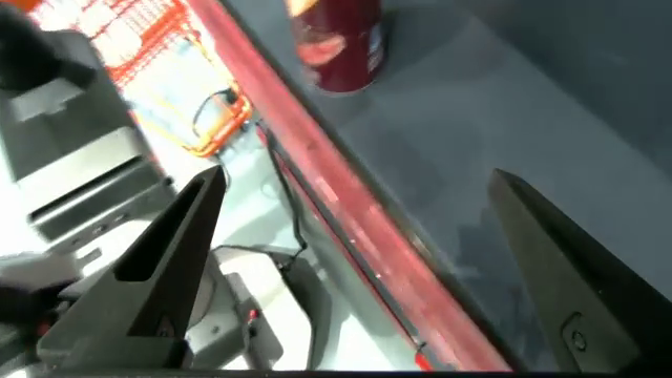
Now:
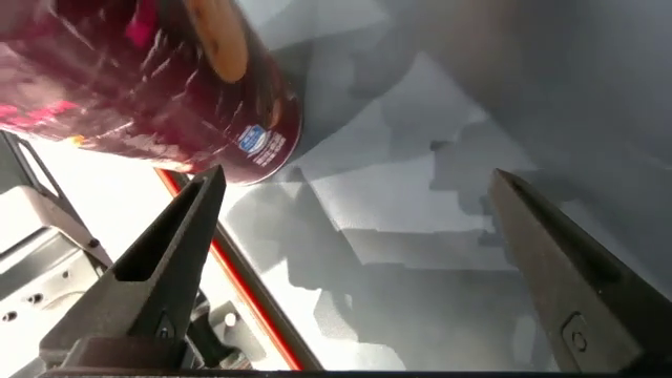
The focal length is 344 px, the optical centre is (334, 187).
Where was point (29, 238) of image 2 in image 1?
[126, 164]
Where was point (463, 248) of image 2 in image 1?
[478, 110]
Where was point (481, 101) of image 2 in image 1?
[489, 20]
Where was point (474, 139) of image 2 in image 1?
[484, 43]
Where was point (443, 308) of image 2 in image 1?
[464, 148]
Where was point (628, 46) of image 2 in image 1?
out of view
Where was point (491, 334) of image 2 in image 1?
[498, 163]
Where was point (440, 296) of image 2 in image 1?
[461, 140]
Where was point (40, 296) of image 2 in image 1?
[126, 213]
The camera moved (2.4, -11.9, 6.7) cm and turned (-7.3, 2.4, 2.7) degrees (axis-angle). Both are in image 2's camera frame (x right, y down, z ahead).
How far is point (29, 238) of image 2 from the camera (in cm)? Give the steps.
In image 1: (126, 164)
Lens distortion: small
With the camera's turn undone = (126, 164) rotated by (7.3, -2.4, -2.7) degrees = (100, 129)
Shift in y = 129 - 238 = -109 px
Pixels from centre = 129 - 187 = -58 px
Depth = (focal length × move down - pixels from centre × move ahead) / shift = (344 × (-11.9) - (-58) × 6.7) / (-109) = (-4093.6 - (-388.6)) / (-109) = -3705 / (-109) = 34.0 cm
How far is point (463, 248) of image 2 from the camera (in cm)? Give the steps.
In image 1: (478, 110)
Lens distortion: small
With the camera's turn undone = (478, 110) rotated by (7.3, -2.4, -2.7) degrees = (462, 57)
Shift in y = 57 - 248 = -191 px
Pixels from centre = 57 - 187 = -130 px
Depth = (focal length × move down - pixels from centre × move ahead) / shift = (344 × (-11.9) - (-130) × 6.7) / (-191) = (-4093.6 - (-871)) / (-191) = -3222.6 / (-191) = 16.9 cm
